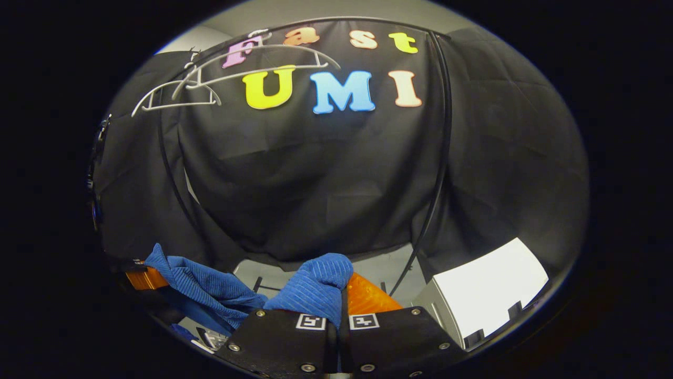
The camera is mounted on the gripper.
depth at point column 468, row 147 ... 64.2 cm
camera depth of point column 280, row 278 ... 108.3 cm
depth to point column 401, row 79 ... 71.5 cm
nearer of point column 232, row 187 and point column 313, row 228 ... point column 232, row 187
